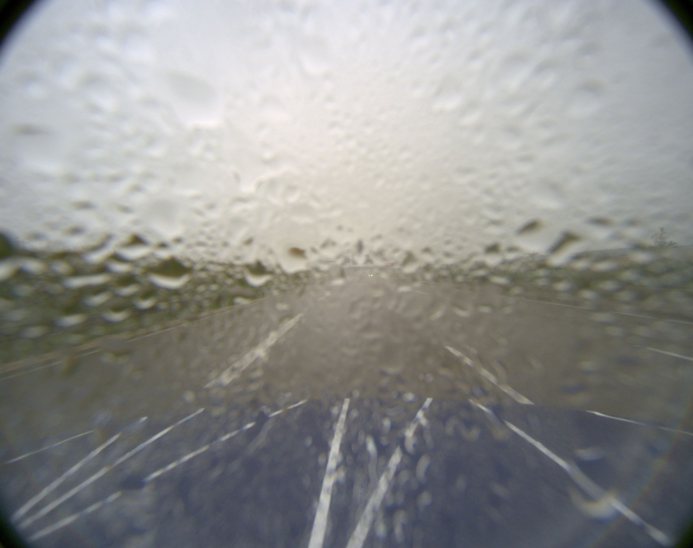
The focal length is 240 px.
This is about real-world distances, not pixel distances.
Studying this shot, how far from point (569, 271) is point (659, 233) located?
28732 mm

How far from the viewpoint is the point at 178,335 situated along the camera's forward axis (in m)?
7.24

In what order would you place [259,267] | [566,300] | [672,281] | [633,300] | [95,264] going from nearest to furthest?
1. [672,281]
2. [633,300]
3. [566,300]
4. [95,264]
5. [259,267]

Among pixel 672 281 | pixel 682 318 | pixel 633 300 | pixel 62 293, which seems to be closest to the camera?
pixel 682 318

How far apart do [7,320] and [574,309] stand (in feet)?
67.4

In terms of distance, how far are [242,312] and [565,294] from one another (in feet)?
51.2

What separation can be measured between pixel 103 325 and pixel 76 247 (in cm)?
1022

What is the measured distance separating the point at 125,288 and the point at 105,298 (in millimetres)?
1142

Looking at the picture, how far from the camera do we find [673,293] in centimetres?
784

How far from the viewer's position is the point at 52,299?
373 inches

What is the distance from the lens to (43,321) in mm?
8399

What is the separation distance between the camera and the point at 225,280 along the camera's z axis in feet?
73.1

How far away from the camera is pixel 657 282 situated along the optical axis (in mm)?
8518

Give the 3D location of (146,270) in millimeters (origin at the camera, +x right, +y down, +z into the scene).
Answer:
(-12894, -397, 15576)

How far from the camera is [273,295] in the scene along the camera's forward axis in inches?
858

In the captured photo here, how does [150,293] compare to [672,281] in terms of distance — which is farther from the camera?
[150,293]

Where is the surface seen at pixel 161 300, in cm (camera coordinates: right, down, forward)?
(-1035, 134, 1355)

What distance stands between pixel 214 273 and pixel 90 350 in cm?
1638

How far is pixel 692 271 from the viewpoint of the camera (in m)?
7.80

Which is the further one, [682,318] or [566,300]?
[566,300]

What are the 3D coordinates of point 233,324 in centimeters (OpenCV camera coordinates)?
(-406, 169, 862)

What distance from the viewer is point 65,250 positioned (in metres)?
12.1

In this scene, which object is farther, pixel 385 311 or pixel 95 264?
pixel 95 264
